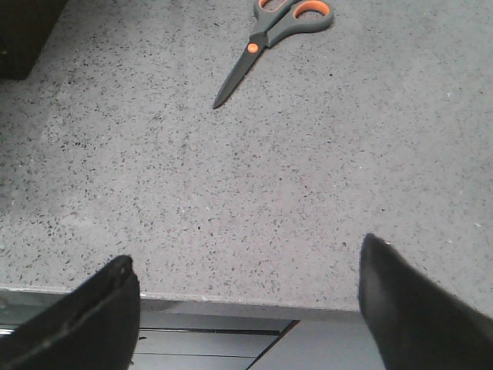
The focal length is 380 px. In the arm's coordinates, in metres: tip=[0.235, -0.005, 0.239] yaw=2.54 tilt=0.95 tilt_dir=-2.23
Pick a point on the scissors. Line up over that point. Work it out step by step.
Scissors: at (278, 23)
Spot straight below the gripper: (235, 355)
Gap right in the image: about 0.041 m
Gap up in the image: about 0.307 m
Image right, in the arm's axes = (cos(yaw), sin(yaw)) = (cos(2.54), sin(2.54)) = (-0.824, 0.566)
Image up, in the arm's axes = (-sin(yaw), cos(yaw)) = (-0.566, -0.824)
Move = gap right * image right + gap up * image up = 0.041 * (-0.824, 0.566) + 0.307 * (-0.566, -0.824) = (-0.208, -0.230) m
Target = tip + move = (0.235, -0.005) + (-0.208, -0.230) = (0.027, -0.235) m
Distance to move = sqrt((-0.208)^2 + (-0.230)^2) = 0.310 m
Lined up already (within 0.02 m)? 0.310 >= 0.02, so no
